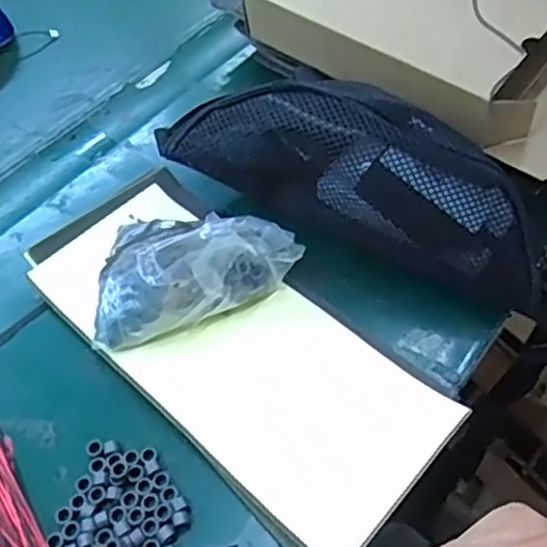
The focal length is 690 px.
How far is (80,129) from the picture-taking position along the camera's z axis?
1.999 ft

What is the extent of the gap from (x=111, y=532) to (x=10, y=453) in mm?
87

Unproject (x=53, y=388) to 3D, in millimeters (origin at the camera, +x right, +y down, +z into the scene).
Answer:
(-143, 74, 468)

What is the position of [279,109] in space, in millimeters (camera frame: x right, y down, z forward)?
(4, -116, 481)

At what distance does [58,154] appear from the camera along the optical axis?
0.589 meters

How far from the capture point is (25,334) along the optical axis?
491 mm

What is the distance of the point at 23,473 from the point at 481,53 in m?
0.414

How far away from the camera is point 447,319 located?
0.498 m

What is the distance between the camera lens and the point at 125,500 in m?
0.419

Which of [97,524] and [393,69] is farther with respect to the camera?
[393,69]

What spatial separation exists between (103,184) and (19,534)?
0.272 meters

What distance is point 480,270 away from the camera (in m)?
0.474

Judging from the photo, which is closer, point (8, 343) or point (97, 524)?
point (97, 524)

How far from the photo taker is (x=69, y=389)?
466 mm

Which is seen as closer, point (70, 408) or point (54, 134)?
point (70, 408)

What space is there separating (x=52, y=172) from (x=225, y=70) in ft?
0.615

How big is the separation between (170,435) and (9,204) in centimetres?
24.6

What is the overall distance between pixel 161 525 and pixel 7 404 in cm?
13.4

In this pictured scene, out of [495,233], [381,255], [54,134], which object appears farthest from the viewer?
[54,134]

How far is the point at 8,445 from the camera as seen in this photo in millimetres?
449

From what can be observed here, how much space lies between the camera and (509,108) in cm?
46.9

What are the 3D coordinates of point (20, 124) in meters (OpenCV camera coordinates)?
(-0.228, -0.135, 0.625)

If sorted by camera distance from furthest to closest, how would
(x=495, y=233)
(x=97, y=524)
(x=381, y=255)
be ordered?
(x=381, y=255)
(x=495, y=233)
(x=97, y=524)
